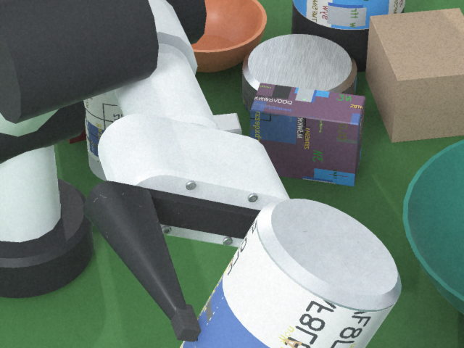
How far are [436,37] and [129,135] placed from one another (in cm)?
40.3

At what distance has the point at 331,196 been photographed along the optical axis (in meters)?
0.93

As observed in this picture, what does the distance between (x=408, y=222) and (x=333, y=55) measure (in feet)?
0.69

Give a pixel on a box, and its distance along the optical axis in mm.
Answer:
[417, 73], 942 mm

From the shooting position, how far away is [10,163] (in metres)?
0.80

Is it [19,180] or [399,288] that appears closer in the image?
[399,288]

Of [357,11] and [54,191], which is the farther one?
[357,11]

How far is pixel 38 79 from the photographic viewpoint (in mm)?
635

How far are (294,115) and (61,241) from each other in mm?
183

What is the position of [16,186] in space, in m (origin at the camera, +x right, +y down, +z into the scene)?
(-0.131, 0.008, 0.814)

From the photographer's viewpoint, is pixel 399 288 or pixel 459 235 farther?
pixel 459 235

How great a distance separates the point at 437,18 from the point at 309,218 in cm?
48.0

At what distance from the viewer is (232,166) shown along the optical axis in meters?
0.64

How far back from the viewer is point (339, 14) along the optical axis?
3.302 feet

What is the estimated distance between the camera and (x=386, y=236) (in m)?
0.90

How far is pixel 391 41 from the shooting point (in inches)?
38.25

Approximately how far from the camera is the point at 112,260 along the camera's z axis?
2.888ft

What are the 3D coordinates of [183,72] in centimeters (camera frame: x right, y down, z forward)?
(-2.5, -5.2, 69.4)
